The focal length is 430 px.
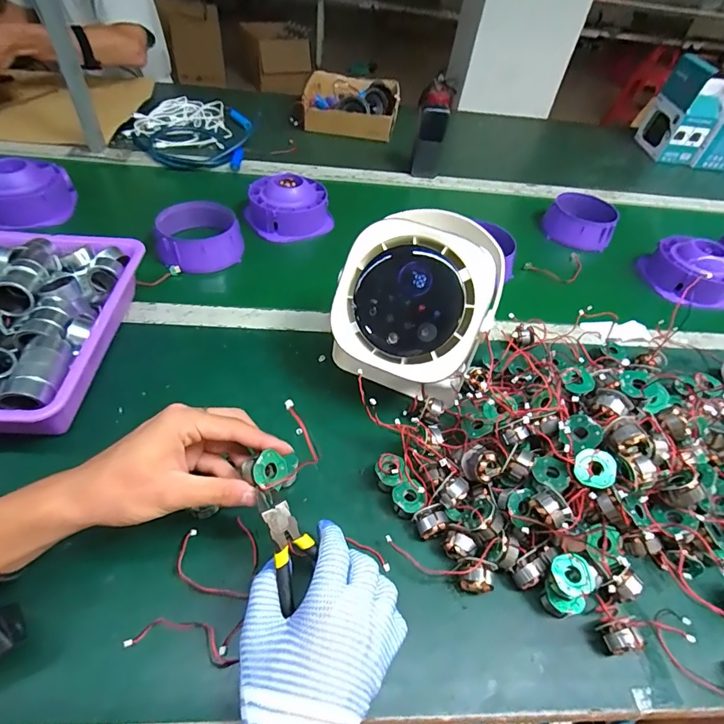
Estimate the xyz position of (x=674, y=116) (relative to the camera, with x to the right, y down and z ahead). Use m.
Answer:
(0.707, -0.557, 0.981)

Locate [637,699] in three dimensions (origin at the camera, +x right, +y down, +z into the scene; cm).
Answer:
(21.1, 25.8, 33.2)

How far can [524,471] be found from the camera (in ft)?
1.26

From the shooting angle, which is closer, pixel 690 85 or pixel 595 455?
pixel 595 455

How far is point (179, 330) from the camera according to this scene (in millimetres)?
546

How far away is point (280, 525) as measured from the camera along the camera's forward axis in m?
0.32

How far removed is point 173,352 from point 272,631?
13.41 inches

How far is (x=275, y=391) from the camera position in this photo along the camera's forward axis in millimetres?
501

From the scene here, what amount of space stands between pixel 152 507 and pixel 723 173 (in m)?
1.37

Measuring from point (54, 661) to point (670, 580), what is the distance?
0.50m

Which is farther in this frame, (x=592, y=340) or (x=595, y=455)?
(x=592, y=340)

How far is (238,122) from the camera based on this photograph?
0.95 meters

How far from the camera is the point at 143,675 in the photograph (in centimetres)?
31.0

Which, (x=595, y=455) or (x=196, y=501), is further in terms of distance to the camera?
(x=595, y=455)

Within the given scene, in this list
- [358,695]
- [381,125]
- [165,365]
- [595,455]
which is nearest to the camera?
[358,695]

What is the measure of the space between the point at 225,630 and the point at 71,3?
1244mm

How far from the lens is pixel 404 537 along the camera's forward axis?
400 millimetres

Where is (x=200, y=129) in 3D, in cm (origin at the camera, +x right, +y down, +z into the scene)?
(-32.5, -47.0, 87.3)

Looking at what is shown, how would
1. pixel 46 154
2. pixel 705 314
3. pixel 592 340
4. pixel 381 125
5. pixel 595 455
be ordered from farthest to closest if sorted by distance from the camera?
pixel 381 125 > pixel 46 154 > pixel 705 314 > pixel 592 340 > pixel 595 455

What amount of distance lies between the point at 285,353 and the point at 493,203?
55.7 cm

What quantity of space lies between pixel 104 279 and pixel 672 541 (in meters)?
0.63

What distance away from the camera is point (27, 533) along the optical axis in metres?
0.28

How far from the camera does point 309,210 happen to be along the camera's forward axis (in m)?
0.69
